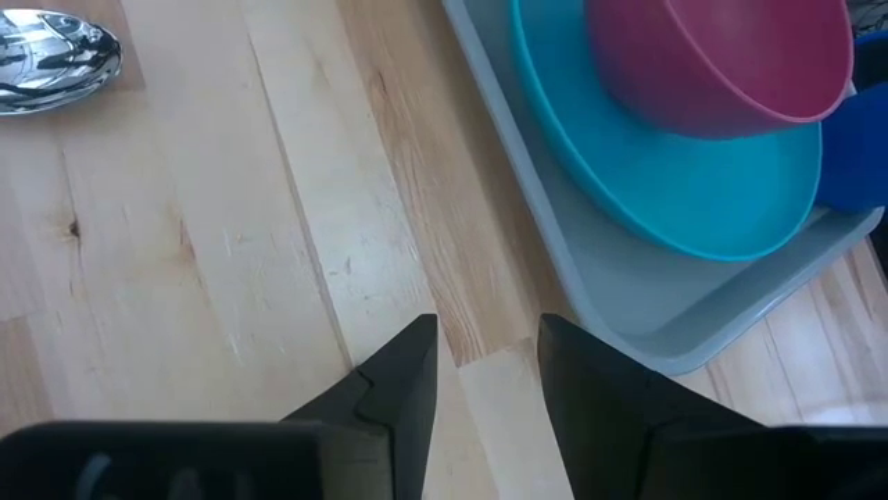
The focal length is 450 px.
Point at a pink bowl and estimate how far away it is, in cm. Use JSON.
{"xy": [691, 43], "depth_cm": 18.8}
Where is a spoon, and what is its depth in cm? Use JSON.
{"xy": [60, 50], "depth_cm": 14.9}
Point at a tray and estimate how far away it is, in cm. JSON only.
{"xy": [663, 303], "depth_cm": 26.9}
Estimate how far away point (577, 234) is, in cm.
25.3
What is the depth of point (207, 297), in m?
0.173
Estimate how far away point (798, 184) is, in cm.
29.3
